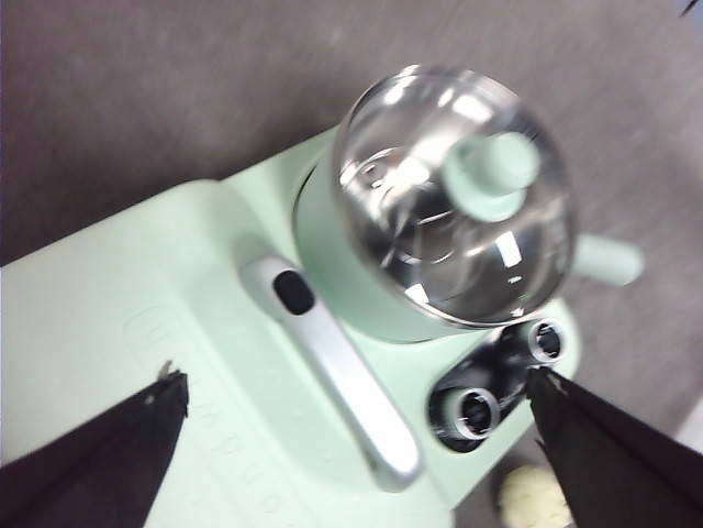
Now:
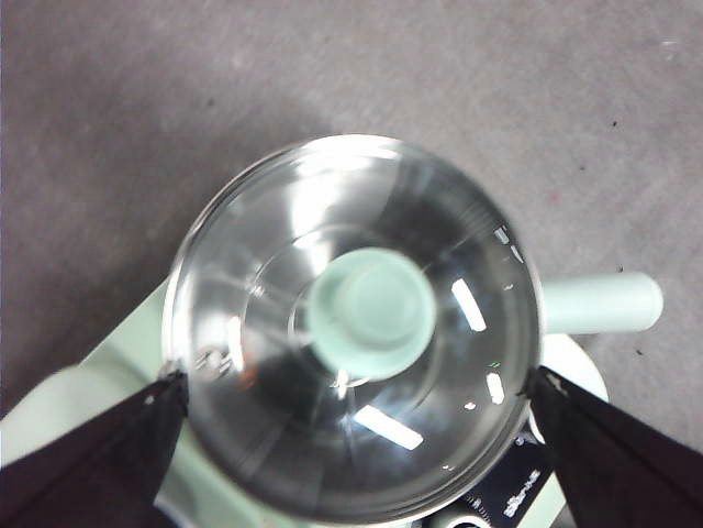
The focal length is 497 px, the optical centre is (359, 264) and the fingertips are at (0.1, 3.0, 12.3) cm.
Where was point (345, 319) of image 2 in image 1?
[479, 167]
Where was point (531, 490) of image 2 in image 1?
[509, 405]
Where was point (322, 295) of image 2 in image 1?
[458, 154]
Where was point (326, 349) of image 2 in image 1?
[456, 186]
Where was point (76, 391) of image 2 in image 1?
[214, 197]
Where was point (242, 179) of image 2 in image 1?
[403, 74]
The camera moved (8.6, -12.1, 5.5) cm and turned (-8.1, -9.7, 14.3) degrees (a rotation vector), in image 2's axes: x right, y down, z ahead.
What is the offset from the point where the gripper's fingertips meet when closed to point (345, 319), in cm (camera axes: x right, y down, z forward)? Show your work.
Match in image 1: (479, 167)
Lens distortion: small
Corrected for the turn = (479, 167) rotated by (8.1, 9.7, -14.3) degrees = (539, 43)
Shift in y = 43 - 319 = -276 px
Pixels from centre = 43 - 264 = -221 px
Depth = (focal length * move down - pixels from centre * move ahead) / shift = (497 * (-12.1) - (-221) * 5.5) / (-276) = (-6013.7 - (-1215.5)) / (-276) = -4798.2 / (-276) = 17.4 cm
Right of the camera = (x - centre x) * depth / focal length = (345 - 359) * 17.4 / 497 = -0.5 cm
Down from the camera = (y - centre y) * depth / focal length = (319 - 264) * 17.4 / 497 = 1.9 cm
Offset = (right, down, depth) - fingertips = (-0.5, 1.9, 17.4) - (0.1, 3.0, 12.3) = (-0.6, -1.1, 5.1) cm
Between the fingers? no
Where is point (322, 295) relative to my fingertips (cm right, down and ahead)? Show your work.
Match in image 1: (458, 154)
Lens distortion: small
Corrected for the turn = (458, 154) rotated by (8.1, 9.7, -14.3) degrees = (513, 36)
Shift in y = 36 - 295 = -259 px
Pixels from centre = 36 - 264 = -228 px
Depth = (focal length * move down - pixels from centre * move ahead) / shift = (497 * (-12.1) - (-228) * 5.5) / (-259) = (-6013.7 - (-1254)) / (-259) = -4759.7 / (-259) = 18.4 cm
Right of the camera = (x - centre x) * depth / focal length = (322 - 359) * 18.4 / 497 = -1.4 cm
Down from the camera = (y - centre y) * depth / focal length = (295 - 264) * 18.4 / 497 = 1.1 cm
Offset = (right, down, depth) - fingertips = (-1.4, 1.1, 18.4) - (0.1, 3.0, 12.3) = (-1.5, -1.9, 6.1) cm
Between the fingers? no
